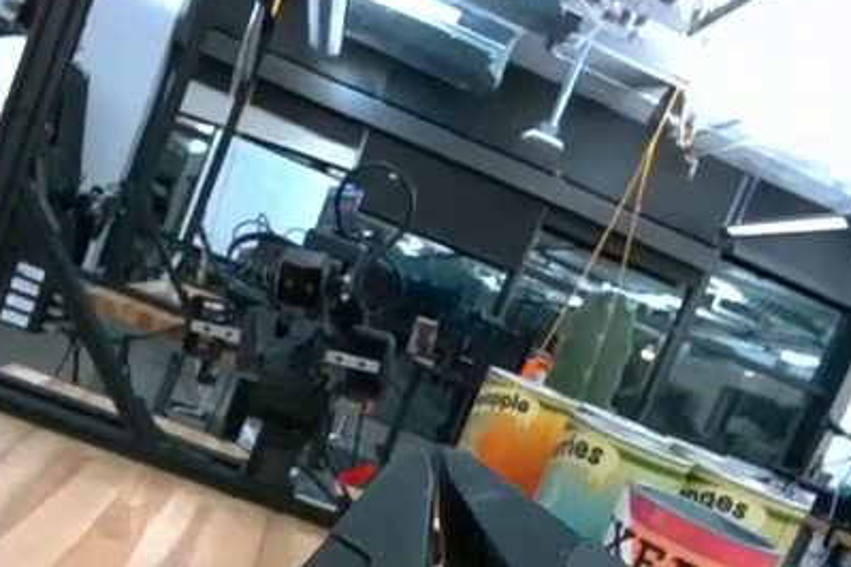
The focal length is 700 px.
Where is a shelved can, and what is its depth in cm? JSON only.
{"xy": [739, 497], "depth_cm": 34.2}
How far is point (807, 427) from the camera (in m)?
5.119
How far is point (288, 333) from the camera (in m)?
0.593
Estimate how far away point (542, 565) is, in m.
0.070
